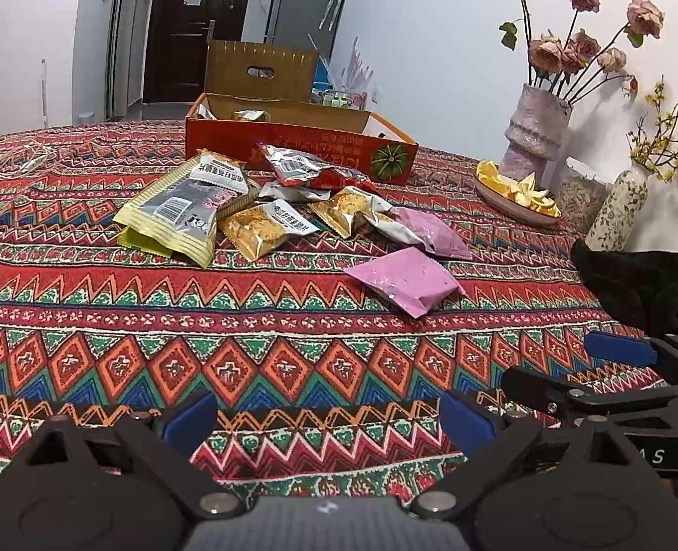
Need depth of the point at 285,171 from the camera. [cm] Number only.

38.9

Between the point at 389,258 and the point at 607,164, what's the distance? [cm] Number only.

66.0

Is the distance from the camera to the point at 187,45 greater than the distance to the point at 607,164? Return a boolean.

True

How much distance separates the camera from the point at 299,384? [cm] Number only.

21.5

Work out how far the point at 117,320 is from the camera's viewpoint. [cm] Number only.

22.0

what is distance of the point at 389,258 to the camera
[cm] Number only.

31.9

